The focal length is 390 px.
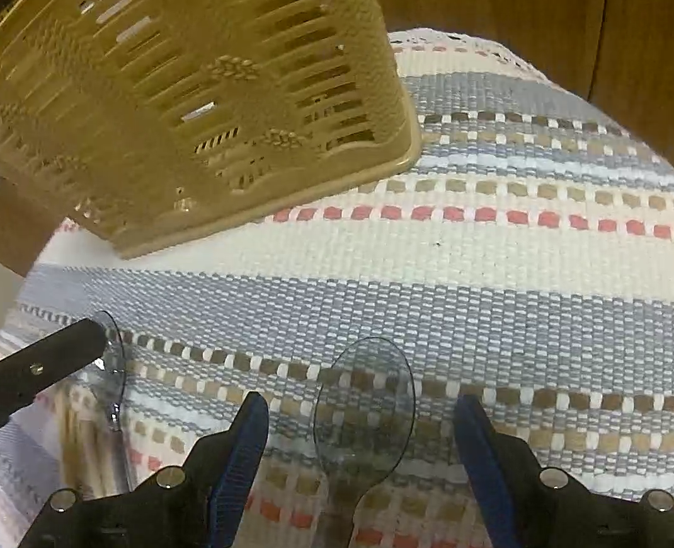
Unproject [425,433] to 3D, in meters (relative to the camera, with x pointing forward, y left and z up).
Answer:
(0.120, -0.029, -0.053)

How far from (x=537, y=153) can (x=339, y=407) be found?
0.14 m

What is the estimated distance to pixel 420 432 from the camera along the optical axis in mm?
121

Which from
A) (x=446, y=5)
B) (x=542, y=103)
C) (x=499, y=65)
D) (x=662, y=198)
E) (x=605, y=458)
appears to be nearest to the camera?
(x=605, y=458)

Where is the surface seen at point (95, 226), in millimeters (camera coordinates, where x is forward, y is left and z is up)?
(182, 132, 28)

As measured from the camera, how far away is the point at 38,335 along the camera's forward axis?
8.70 inches

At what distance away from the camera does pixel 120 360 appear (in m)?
0.18

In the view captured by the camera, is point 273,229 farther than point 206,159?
Yes

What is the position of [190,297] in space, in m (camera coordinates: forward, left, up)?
(0.178, 0.071, -0.010)

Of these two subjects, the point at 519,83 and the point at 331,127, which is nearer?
the point at 331,127

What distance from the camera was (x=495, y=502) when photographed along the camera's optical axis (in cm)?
6.8

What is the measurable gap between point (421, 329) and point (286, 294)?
5.8 centimetres

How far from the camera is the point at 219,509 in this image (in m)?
0.07

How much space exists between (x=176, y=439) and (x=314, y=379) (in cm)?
7.2

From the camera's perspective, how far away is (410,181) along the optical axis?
0.16m

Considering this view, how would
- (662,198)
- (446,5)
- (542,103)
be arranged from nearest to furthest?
(662,198) < (542,103) < (446,5)

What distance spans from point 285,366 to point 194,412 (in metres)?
0.05

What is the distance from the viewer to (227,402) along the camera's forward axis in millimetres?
149

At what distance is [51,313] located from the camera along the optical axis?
223mm

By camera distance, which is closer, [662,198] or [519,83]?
[662,198]

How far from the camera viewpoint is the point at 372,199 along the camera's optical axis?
165mm

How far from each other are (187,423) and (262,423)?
6.8cm

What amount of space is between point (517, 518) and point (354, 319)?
9.6cm
